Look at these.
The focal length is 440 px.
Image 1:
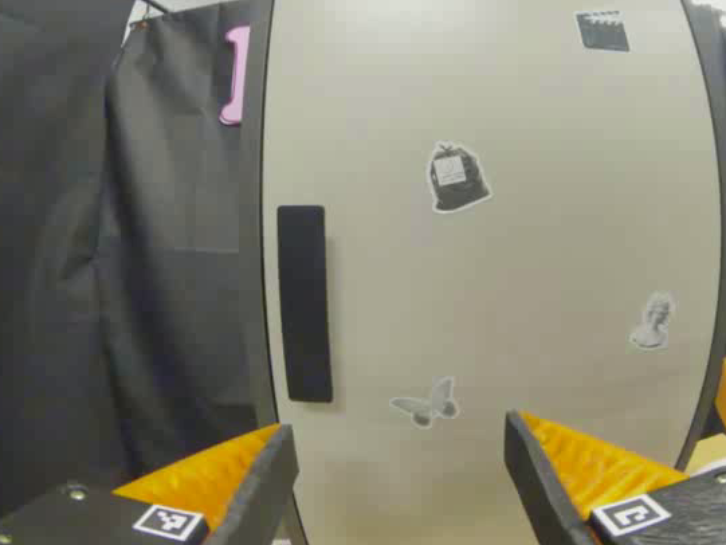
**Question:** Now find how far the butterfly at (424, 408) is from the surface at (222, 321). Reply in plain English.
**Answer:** Best guess: 76.7 cm.

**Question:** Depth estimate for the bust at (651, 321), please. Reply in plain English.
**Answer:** Roughly 29.3 cm from the viewpoint.

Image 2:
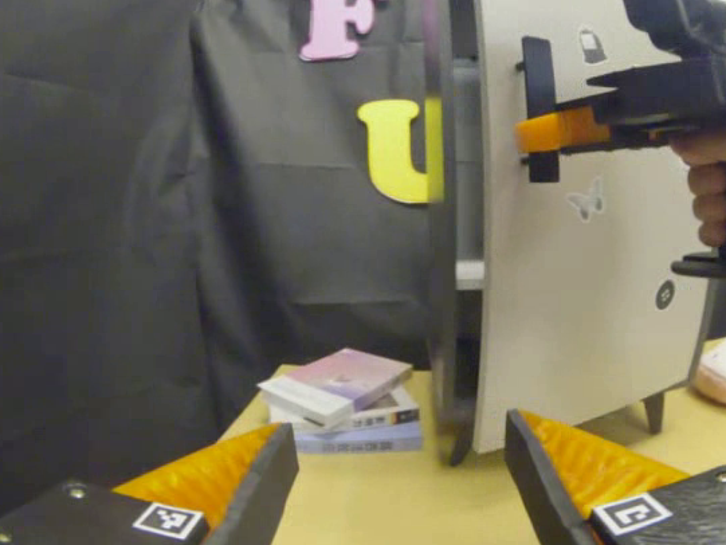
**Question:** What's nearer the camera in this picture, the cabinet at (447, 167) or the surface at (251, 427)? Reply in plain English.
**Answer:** It looks like the cabinet at (447, 167) is nearer.

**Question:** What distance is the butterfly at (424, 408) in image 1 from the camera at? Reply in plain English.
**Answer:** The camera is 31.1 cm from the butterfly at (424, 408) in image 1.

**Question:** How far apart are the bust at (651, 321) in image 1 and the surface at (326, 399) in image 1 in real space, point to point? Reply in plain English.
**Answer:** That's roughly 26.1 cm.

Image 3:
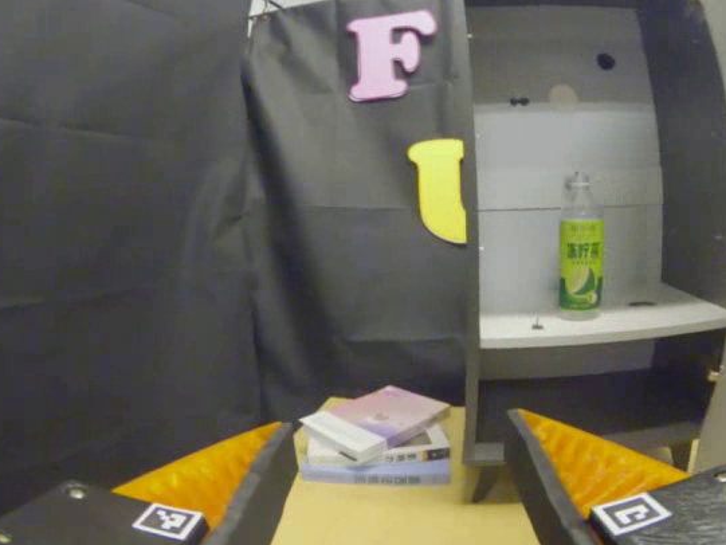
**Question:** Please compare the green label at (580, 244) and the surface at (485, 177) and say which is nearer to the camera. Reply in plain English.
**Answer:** The green label at (580, 244), I think.

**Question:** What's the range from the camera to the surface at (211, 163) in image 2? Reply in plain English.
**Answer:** About 113.7 cm from the camera.

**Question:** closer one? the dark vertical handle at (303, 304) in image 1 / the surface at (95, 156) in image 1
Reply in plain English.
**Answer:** The dark vertical handle at (303, 304) in image 1, I think.

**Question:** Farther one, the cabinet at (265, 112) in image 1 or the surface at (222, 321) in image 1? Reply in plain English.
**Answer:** The surface at (222, 321) in image 1.

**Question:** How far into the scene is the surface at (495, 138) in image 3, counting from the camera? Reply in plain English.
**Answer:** It's roughly 77.4 cm from the lens.

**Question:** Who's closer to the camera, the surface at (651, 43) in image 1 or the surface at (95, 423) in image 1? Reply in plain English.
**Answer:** The surface at (651, 43) in image 1 is closer to the camera.

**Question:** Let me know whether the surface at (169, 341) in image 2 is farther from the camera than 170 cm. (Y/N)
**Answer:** N

